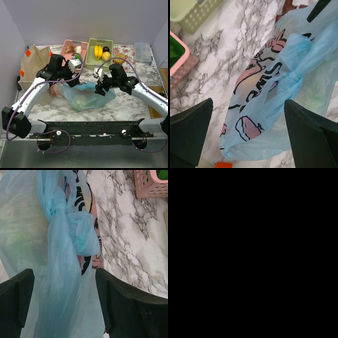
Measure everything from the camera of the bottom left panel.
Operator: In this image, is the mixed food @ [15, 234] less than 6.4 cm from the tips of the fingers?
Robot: no
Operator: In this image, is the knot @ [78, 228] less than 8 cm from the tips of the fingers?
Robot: yes
